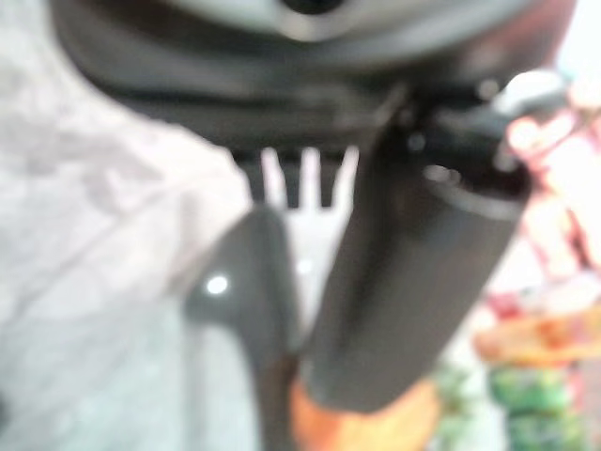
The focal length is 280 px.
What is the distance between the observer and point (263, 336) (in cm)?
25.2

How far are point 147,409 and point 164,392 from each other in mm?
13

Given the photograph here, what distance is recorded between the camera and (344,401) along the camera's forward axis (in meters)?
0.086

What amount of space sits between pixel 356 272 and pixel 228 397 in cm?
21.6

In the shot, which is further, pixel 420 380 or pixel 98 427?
pixel 98 427

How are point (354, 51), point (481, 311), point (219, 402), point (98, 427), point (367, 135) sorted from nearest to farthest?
point (354, 51) < point (367, 135) < point (98, 427) < point (219, 402) < point (481, 311)

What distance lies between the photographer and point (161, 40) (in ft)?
0.122

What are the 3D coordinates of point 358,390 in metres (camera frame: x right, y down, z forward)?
(0.012, 0.043, 0.080)

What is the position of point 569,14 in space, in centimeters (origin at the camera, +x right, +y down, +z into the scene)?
(3.1, -2.7, 3.4)

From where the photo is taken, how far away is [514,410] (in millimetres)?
397

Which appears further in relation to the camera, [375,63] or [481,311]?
[481,311]

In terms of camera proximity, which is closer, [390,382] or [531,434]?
[390,382]

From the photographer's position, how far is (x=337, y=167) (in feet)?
0.383

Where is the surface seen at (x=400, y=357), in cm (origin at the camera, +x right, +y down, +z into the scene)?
(1.9, 2.7, 6.4)

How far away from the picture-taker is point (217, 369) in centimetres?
22.5

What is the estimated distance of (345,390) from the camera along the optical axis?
3.25 inches

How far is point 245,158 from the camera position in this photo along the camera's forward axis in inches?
4.38

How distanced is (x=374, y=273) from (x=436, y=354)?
25 mm

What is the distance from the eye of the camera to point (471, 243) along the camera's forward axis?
0.040 metres

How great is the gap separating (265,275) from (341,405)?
0.195 metres

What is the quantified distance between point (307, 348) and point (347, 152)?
6.6cm

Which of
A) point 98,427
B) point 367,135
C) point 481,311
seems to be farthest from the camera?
point 481,311
